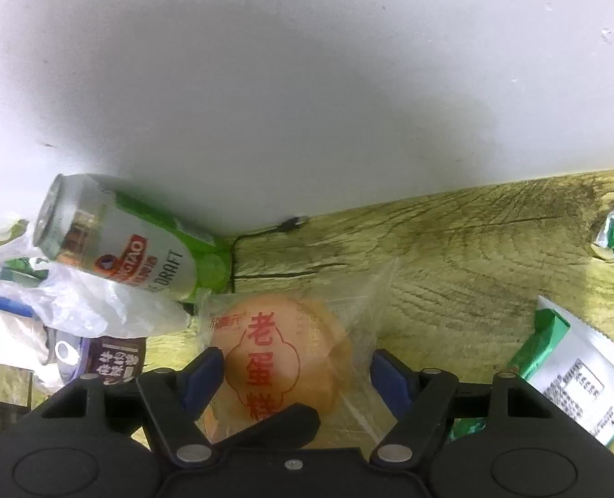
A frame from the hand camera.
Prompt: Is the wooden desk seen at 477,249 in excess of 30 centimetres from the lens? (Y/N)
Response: N

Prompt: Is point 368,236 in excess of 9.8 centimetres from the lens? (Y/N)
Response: Y

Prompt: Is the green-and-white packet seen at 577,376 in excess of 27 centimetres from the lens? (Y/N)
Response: N

